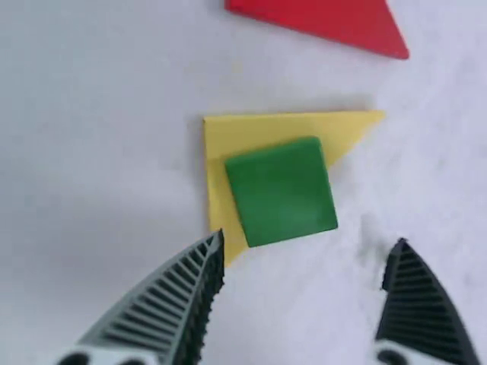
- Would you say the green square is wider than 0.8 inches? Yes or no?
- Yes
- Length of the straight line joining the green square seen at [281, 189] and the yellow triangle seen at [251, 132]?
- About 1.0 inches
